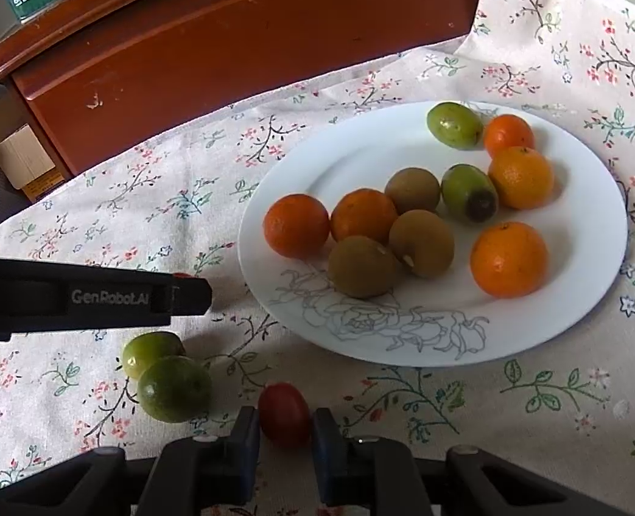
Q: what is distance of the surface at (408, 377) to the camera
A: Approximately 172 millimetres.
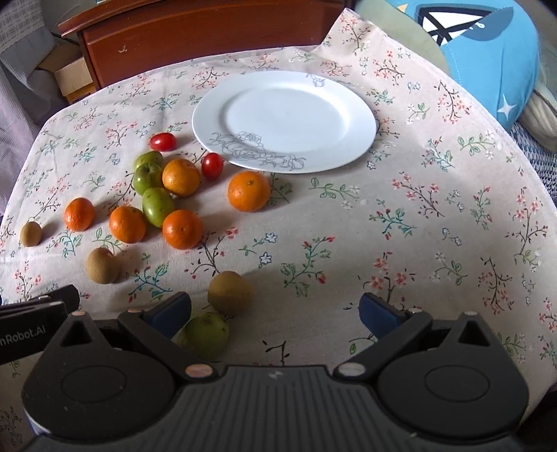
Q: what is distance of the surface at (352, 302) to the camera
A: Approximately 172 millimetres.
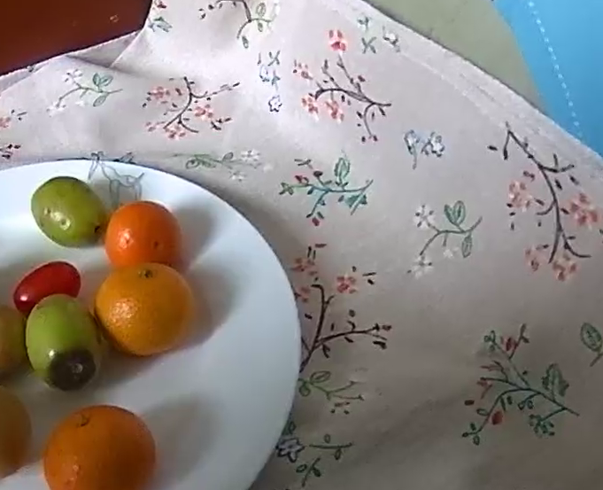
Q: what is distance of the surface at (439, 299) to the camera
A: Approximately 260 millimetres.
